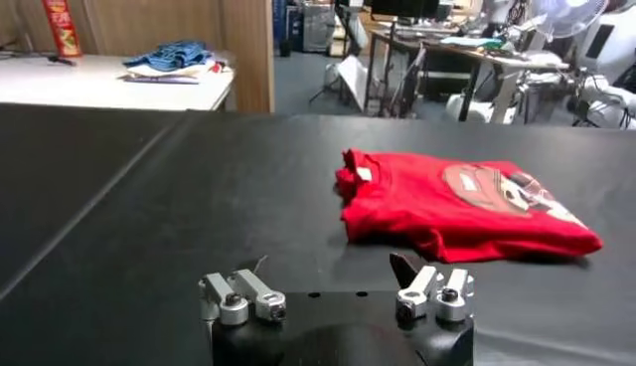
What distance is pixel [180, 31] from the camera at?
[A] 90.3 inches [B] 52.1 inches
B
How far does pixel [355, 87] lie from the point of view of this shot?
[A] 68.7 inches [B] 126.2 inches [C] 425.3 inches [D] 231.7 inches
B
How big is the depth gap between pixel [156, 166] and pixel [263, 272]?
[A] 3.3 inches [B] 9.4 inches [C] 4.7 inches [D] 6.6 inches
D
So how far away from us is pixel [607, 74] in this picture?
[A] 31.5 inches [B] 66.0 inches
B
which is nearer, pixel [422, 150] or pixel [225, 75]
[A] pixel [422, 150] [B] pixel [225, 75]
A
